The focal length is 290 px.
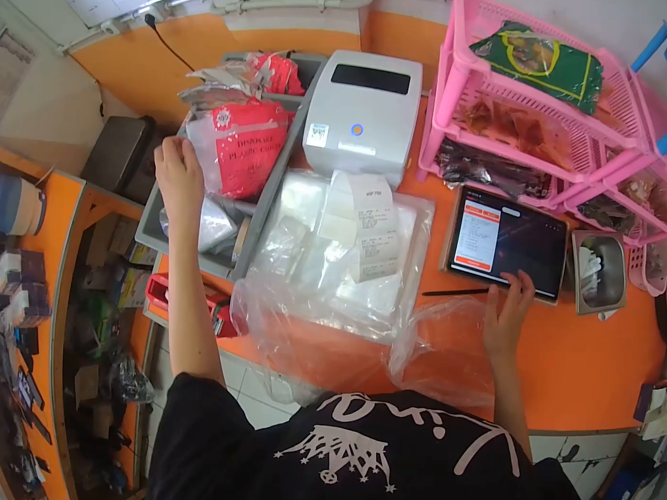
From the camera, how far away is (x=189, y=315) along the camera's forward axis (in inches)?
12.97

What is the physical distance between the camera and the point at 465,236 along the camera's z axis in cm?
49.1

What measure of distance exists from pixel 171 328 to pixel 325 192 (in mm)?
344

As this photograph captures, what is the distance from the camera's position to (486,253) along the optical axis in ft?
1.590

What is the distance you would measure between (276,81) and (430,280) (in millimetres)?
514

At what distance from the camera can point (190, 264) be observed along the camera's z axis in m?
0.334

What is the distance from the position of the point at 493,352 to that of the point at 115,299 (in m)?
1.490

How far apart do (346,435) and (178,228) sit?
303 millimetres

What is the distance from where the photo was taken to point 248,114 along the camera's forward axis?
1.339 feet

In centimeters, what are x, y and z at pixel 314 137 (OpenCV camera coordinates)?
(-3.0, -18.0, 44.6)

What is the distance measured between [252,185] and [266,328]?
237 millimetres

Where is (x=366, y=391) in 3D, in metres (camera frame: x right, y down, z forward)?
(0.064, 0.275, 0.522)

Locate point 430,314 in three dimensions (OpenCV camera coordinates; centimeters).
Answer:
(17.0, 11.4, 48.9)

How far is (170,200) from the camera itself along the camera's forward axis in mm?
334

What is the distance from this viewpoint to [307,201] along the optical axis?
0.525m

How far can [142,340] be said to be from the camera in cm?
130.8

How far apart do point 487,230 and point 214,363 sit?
500 millimetres

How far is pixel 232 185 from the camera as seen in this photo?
43.7 centimetres
